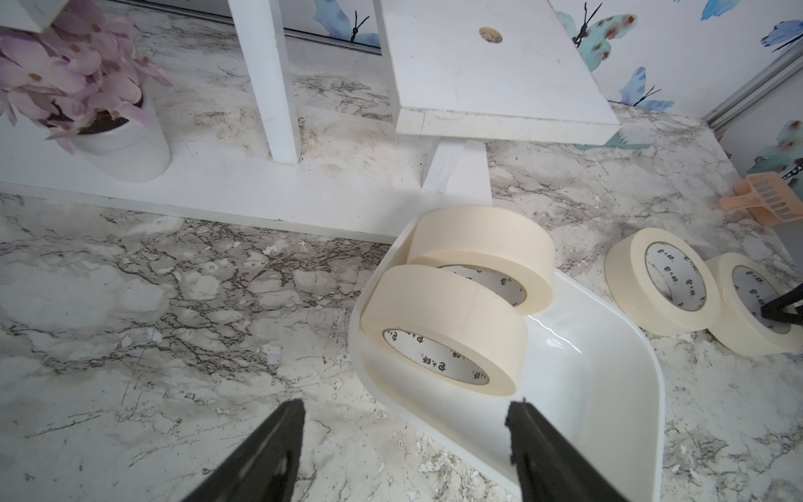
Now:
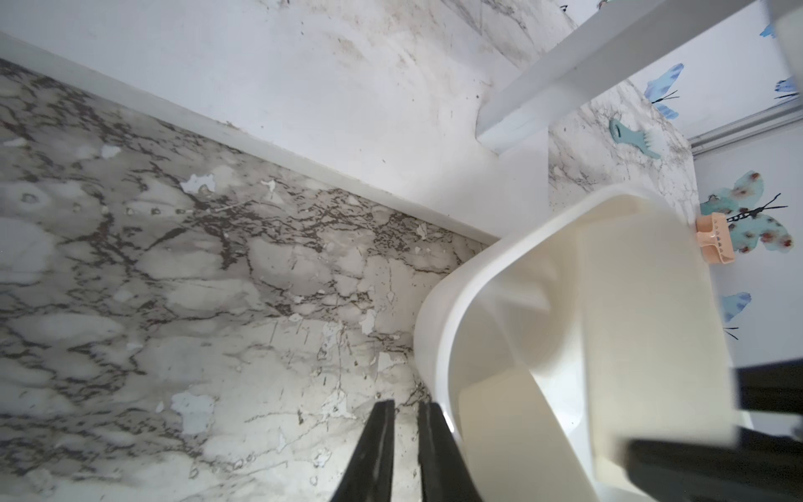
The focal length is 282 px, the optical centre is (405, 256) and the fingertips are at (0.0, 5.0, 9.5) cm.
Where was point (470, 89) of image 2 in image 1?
[414, 161]
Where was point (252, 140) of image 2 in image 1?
[290, 224]
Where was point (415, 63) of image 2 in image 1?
[374, 161]
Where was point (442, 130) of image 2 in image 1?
[396, 190]
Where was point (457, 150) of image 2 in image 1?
[408, 198]
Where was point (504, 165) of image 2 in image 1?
[447, 198]
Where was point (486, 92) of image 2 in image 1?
[427, 159]
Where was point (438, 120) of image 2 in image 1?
[392, 186]
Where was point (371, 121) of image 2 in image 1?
[349, 198]
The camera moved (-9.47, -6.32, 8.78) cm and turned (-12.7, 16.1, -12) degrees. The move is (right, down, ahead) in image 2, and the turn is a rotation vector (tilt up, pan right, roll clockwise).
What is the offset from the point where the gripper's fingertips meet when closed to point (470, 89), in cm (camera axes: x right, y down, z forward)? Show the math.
Match in image 1: (414, 161)
Lens distortion: small
Without the rotation = (414, 161) rotated by (12.7, -16.1, 12) degrees = (360, 77)
Parallax in x = 360 - 470 = -110 px
Pixels from centre = 360 - 405 = -45 px
Depth = (focal length · move right - pixels from centre · move ahead) / parallax = (282 · (-9.47) - (-45) · 8.78) / (-110) = (-2670.54 - (-395.1)) / (-110) = -2275.44 / (-110) = 20.7 cm
Right of the camera ≈ 4.8 cm
Down from the camera ≈ -11.5 cm
From the fingertips = (right, down, depth) - fingertips = (4.8, -11.5, 20.7) - (0.0, 5.0, 9.5) = (4.8, -16.5, 11.2) cm
Would the fingertips close on that exact spot? no
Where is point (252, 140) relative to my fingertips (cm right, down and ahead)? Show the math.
Match in image 1: (290, 224)
Lens distortion: small
Without the rotation = (290, 224) rotated by (12.7, -16.1, 12) degrees = (190, 106)
Parallax in x = 190 - 252 = -62 px
Pixels from centre = 190 - 405 = -215 px
Depth = (focal length · move right - pixels from centre · move ahead) / parallax = (282 · (-9.47) - (-215) · 8.78) / (-62) = (-2670.54 - (-1887.7)) / (-62) = -782.84 / (-62) = 12.6 cm
Right of the camera ≈ -6.8 cm
Down from the camera ≈ -4.8 cm
From the fingertips = (right, down, depth) - fingertips = (-6.8, -4.8, 12.6) - (0.0, 5.0, 9.5) = (-6.8, -9.8, 3.1) cm
Would the fingertips close on that exact spot? no
